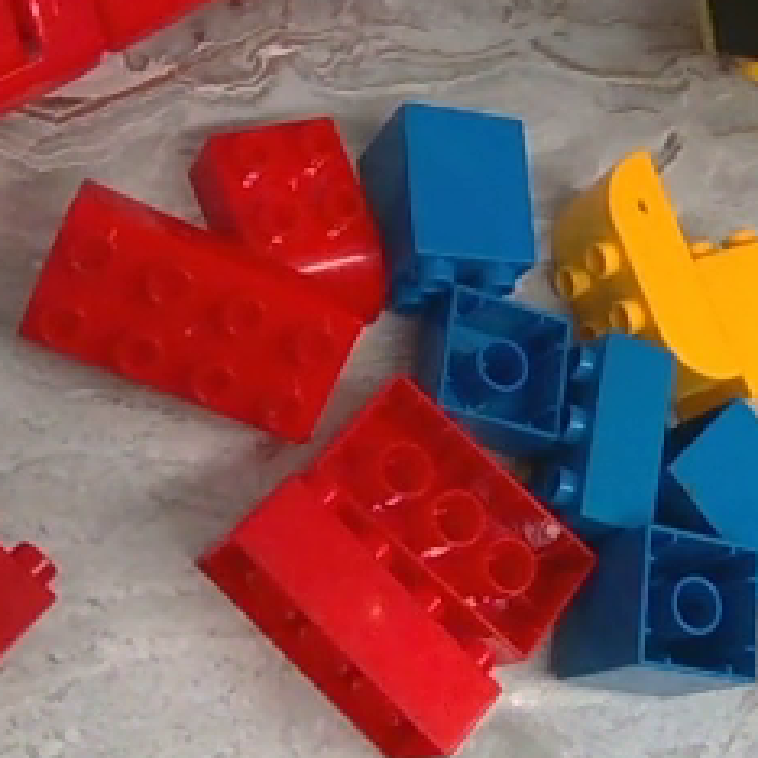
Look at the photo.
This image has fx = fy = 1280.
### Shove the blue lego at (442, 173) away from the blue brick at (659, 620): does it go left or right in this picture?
left

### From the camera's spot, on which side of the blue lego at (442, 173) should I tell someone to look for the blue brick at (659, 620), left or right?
right

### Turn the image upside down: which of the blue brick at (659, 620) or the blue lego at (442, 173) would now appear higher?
the blue brick

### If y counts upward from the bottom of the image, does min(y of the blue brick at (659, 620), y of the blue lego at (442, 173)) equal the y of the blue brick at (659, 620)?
yes

